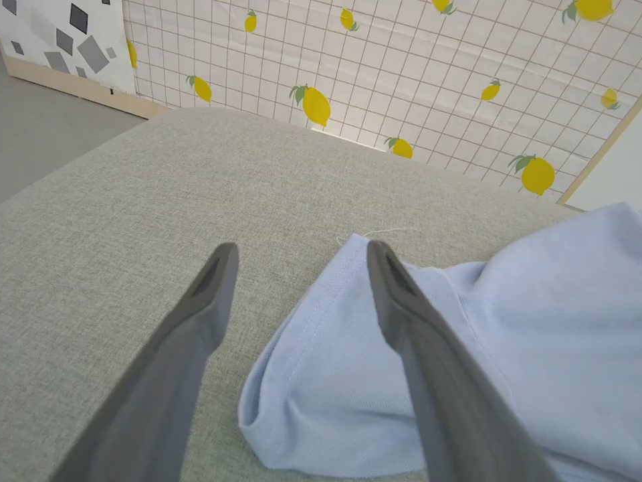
estimated depth of the lemon-print gridded panel @ x=399, y=67 (cm): 76.2
the spot at pixel x=311, y=272 depth (from camera) (cm): 21.4
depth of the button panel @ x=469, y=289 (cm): not visible
